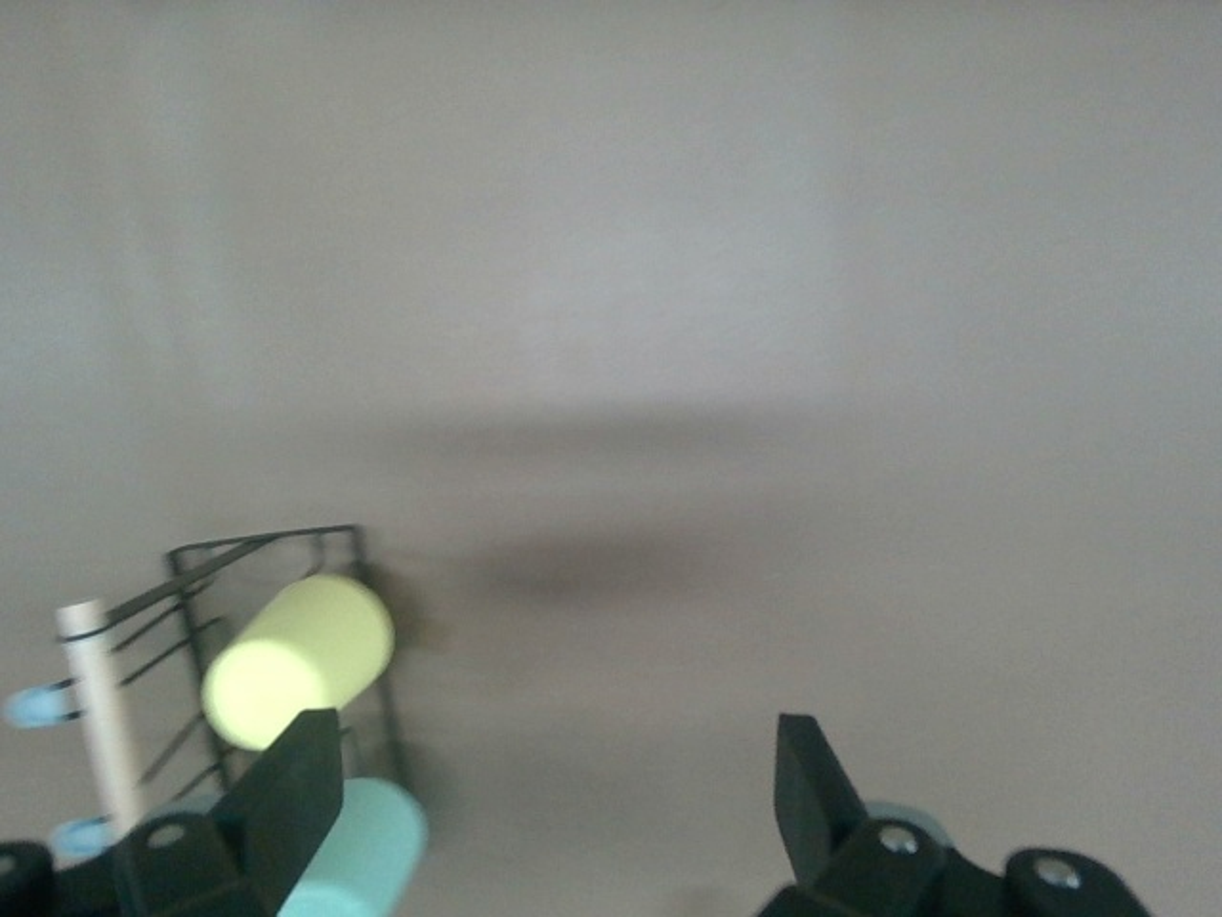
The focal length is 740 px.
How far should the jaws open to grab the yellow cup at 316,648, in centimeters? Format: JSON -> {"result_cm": 6.3}
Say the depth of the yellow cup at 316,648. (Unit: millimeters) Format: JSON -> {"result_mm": 376}
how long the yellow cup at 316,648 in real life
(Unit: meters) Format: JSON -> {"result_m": 0.109}
